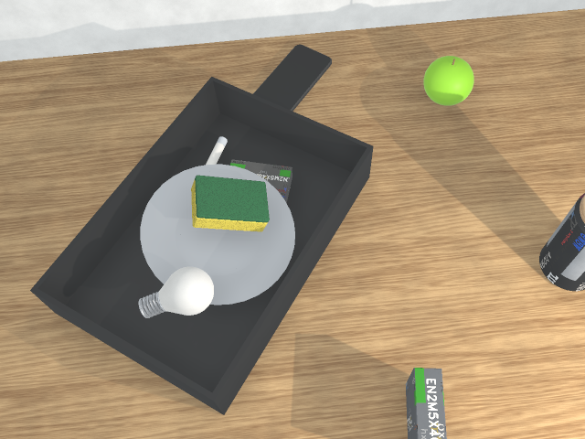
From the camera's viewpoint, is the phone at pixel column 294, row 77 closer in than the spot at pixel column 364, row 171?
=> no
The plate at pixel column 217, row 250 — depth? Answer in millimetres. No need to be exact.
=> 762 mm
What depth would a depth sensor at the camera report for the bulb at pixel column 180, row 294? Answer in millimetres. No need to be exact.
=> 664 mm
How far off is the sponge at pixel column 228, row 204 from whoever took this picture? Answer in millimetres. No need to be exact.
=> 736 mm
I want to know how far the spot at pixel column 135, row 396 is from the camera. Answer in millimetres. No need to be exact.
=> 707 mm
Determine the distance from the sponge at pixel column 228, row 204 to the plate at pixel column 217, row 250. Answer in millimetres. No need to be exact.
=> 66 mm
